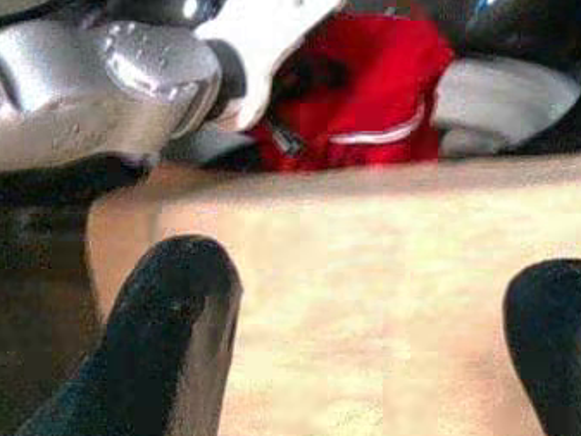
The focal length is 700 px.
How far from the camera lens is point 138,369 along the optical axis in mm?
69

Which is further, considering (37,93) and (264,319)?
(264,319)

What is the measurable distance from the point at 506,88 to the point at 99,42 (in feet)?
1.561

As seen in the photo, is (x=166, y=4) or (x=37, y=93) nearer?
(x=37, y=93)

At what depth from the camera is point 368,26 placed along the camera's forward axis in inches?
17.76

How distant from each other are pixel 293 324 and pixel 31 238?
173 millimetres

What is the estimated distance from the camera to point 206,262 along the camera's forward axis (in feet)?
0.308

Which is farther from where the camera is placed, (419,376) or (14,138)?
(419,376)

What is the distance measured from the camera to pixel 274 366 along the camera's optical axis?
42.8 cm

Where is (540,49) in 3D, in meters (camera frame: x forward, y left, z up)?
(0.617, -0.224, 0.152)

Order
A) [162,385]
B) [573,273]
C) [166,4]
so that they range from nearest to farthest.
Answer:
[162,385]
[573,273]
[166,4]

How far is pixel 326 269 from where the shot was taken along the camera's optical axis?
39.5cm

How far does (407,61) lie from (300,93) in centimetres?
7.3

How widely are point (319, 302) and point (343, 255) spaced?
34 millimetres

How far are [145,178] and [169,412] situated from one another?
0.406 m

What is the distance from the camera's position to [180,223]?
15.73 inches

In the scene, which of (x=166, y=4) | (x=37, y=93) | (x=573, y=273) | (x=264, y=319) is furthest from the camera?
(x=166, y=4)

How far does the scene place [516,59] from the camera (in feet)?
2.165

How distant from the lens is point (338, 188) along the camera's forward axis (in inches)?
15.60

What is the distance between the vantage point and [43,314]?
0.468m

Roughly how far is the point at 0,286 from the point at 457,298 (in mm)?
296

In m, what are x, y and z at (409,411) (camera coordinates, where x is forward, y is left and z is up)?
(0.429, -0.074, -0.121)

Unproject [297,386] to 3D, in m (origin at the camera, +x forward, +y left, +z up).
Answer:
(0.433, -0.004, -0.105)
